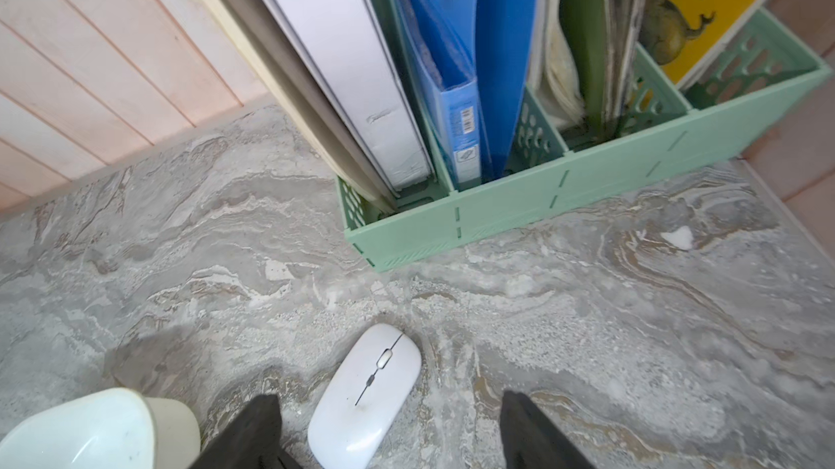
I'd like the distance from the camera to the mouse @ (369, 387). The depth is 26.5 cm.
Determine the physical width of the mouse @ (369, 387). Around 5.9 cm across.
